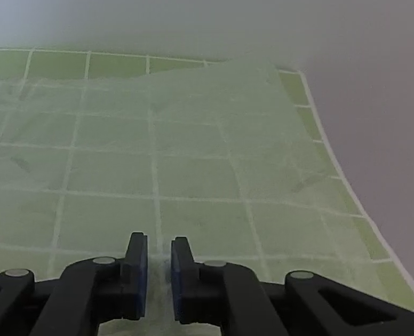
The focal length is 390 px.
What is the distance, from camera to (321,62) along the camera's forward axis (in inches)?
16.83

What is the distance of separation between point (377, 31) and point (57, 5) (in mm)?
349

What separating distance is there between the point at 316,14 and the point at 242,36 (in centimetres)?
8.4

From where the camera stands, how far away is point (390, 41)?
1.381 ft

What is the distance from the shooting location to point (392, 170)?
543mm

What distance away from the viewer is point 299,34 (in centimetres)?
40.5

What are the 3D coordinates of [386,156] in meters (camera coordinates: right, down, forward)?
(0.253, -0.013, 0.526)

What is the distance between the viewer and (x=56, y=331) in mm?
61

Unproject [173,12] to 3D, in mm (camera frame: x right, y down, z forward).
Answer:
(-31, -153, 375)

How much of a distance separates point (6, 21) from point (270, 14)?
271 mm

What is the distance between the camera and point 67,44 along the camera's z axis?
378mm

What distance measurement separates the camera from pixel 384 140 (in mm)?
508

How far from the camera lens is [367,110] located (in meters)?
0.475

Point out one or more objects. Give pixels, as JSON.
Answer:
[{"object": "green checked table", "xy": [59, 64]}, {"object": "shopping bag", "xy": [107, 139]}]
